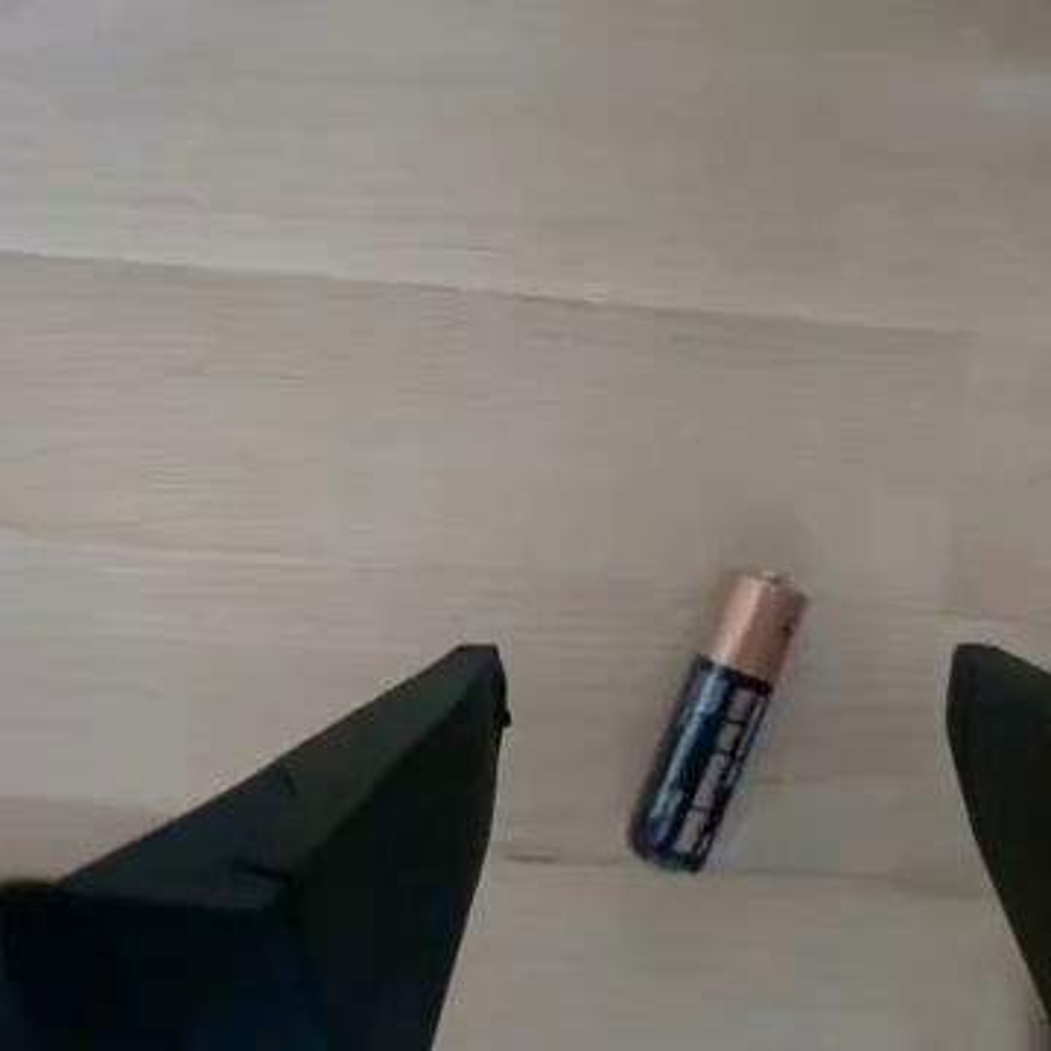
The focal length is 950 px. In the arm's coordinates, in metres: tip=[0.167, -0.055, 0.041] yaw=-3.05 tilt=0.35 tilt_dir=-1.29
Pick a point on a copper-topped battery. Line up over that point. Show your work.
Copper-topped battery: at (766, 602)
Spot straight below the gripper: (733, 630)
Offset right in the image ≈ 0.005 m
Offset up in the image ≈ 0.005 m
Image right, in the arm's axes = (cos(yaw), sin(yaw)) = (cos(-3.05), sin(-3.05)) = (-0.996, -0.091)
Image up, in the arm's axes = (-sin(yaw), cos(yaw)) = (0.091, -0.996)
Move = offset right × image right + offset up × image up = 0.005 × (-0.996, -0.091) + 0.005 × (0.091, -0.996) = (-0.005, -0.005) m
Target = tip + move = (0.167, -0.055) + (-0.005, -0.005) = (0.162, -0.060) m
Length of the move = √((-0.005)² + (-0.005)²) = 0.007 m
Lined up to begin with (within 0.02 m)? 0.007 < 0.02, so yes
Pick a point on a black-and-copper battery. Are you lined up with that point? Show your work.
Black-and-copper battery: at (728, 687)
Spot straight below the gripper: (733, 630)
Offset right in the image ≈ -0.001 m
Offset up in the image ≈ -0.009 m
Image right, in the arm's axes = (cos(yaw), sin(yaw)) = (cos(-3.05), sin(-3.05)) = (-0.996, -0.091)
Image up, in the arm's axes = (-sin(yaw), cos(yaw)) = (0.091, -0.996)
Move = offset right × image right + offset up × image up = -0.001 × (-0.996, -0.091) + (-0.009) × (0.091, -0.996) = (0.000, 0.009) m
Target = tip + move = (0.167, -0.055) + (0.000, 0.009) = (0.167, -0.046) m
Length of the move = √(0.000² + 0.009²) = 0.009 m
Lined up (within 0.02 m)? 0.009 < 0.02, so yes
